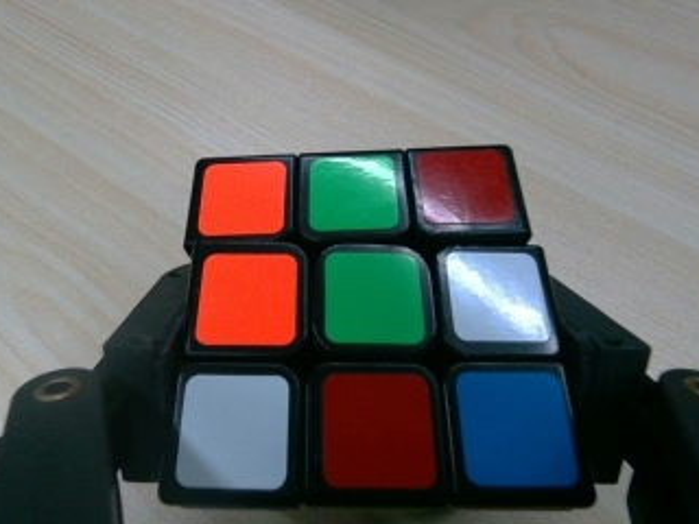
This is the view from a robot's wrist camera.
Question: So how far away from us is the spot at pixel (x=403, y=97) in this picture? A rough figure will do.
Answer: Maybe 17cm.

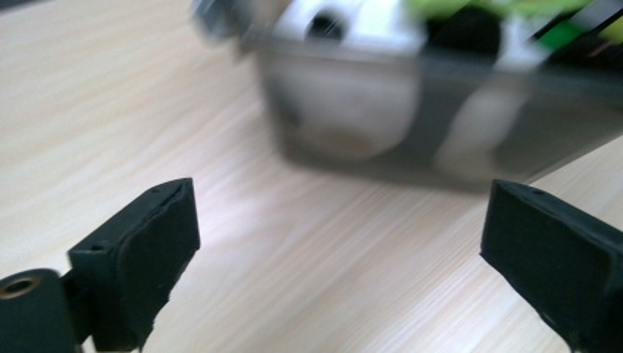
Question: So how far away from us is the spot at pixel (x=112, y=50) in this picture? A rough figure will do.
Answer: Maybe 31cm.

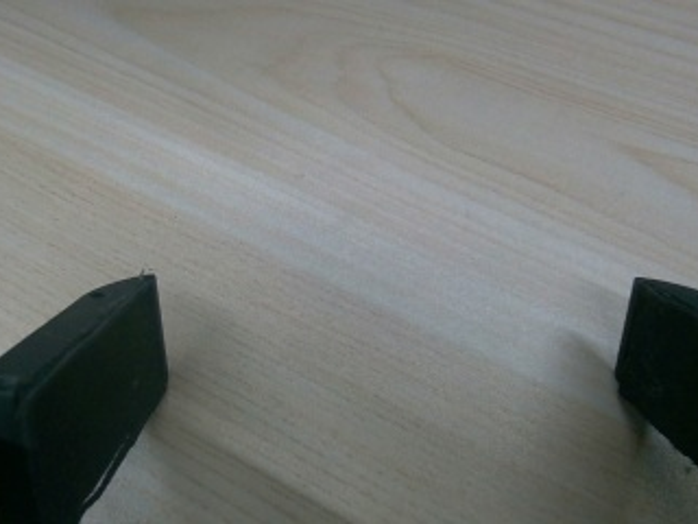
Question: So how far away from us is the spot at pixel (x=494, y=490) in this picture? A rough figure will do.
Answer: Maybe 9cm.

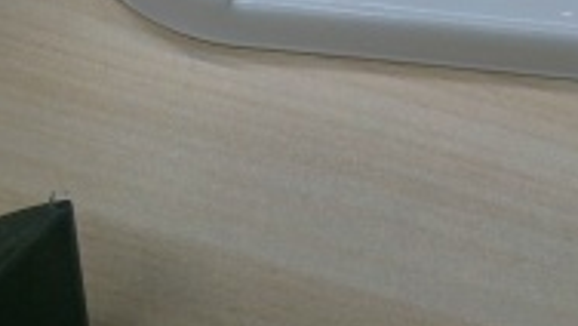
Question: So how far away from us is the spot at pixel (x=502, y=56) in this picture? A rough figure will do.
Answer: Maybe 11cm.

